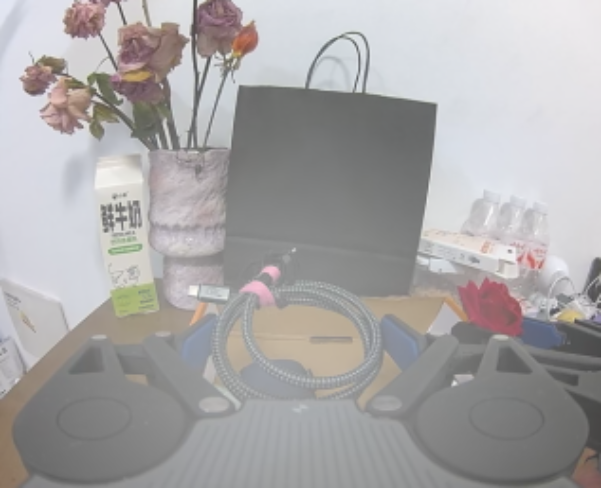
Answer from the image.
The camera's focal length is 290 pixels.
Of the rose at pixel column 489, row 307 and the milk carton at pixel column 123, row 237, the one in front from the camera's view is the rose.
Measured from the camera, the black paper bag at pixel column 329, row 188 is 0.35 meters away.
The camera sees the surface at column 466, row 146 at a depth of 0.42 meters.
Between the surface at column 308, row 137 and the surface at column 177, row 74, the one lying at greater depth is the surface at column 177, row 74.
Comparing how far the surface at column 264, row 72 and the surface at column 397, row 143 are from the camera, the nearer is the surface at column 397, row 143.
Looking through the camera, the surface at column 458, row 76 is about 0.38 meters away.
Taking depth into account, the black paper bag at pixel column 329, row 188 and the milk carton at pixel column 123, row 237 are 0.28 meters apart.
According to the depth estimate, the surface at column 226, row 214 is 0.37 meters from the camera.
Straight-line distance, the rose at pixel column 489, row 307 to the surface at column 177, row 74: 0.54 meters.
